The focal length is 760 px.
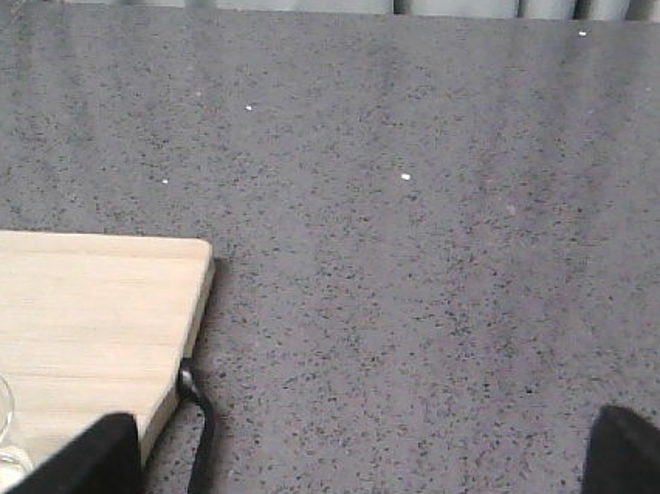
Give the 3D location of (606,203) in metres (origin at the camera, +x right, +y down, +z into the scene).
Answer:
(0.175, -0.027, 0.472)

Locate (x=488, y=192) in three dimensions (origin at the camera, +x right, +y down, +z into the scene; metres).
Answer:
(0.102, -0.035, 0.481)

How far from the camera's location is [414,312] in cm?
40.2

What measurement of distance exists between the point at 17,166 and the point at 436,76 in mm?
309

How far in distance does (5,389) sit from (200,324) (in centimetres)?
9.2

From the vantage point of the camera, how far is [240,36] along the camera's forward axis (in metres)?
0.65

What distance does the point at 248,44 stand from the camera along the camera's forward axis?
63.5 cm

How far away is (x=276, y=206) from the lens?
0.47 metres

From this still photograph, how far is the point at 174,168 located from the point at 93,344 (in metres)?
0.17

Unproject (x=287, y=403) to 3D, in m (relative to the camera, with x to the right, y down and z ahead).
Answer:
(-0.020, 0.073, 0.357)

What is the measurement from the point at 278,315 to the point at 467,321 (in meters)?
0.10

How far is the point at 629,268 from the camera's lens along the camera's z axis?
16.76 inches

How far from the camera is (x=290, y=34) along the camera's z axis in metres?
0.65

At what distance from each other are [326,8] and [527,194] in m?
0.30

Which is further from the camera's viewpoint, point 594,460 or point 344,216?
point 344,216

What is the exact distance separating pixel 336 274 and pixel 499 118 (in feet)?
0.67

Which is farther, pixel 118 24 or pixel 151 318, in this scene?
pixel 118 24

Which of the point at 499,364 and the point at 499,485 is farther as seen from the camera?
the point at 499,364

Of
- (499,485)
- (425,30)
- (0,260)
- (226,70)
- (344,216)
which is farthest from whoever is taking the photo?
(425,30)

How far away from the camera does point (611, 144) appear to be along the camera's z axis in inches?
20.58

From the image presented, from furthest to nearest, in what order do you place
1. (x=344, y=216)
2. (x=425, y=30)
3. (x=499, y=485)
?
1. (x=425, y=30)
2. (x=344, y=216)
3. (x=499, y=485)

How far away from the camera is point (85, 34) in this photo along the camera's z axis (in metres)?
0.65

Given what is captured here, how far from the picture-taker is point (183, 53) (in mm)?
623
